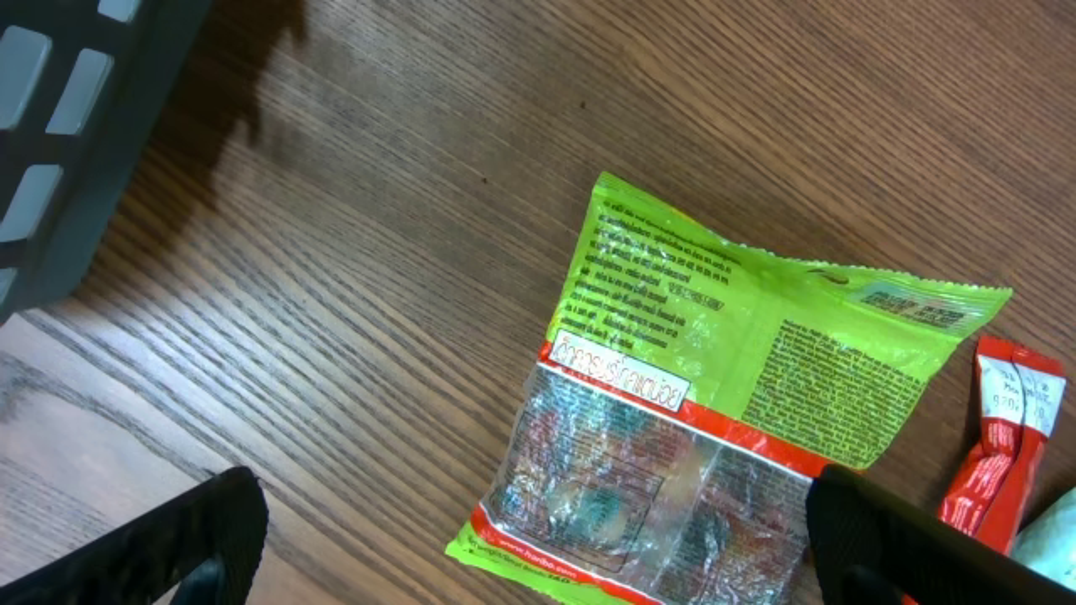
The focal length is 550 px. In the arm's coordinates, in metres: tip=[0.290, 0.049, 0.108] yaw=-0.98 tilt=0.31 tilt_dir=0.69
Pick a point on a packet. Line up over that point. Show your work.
Packet: at (733, 370)
Spot straight below the gripper: (546, 355)
Error right in the picture ~ 0.065 m
Error up in the picture ~ -0.002 m
Picture right, in the arm's axes = (cos(yaw), sin(yaw)) = (cos(-0.98), sin(-0.98)) = (0.557, -0.830)
Picture up, in the arm's axes = (-sin(yaw), cos(yaw)) = (0.830, 0.557)
Move = error right * picture right + error up * picture up = 0.065 * (0.557, -0.830) + (-0.002) * (0.830, 0.557) = (0.035, -0.055) m
Target = tip + move = (0.290, 0.049) + (0.035, -0.055) = (0.325, -0.006) m
Length of the move = sqrt(0.035**2 + (-0.055)**2) = 0.065 m
Already lined up (within 0.02 m)? 0.065 >= 0.02, so no
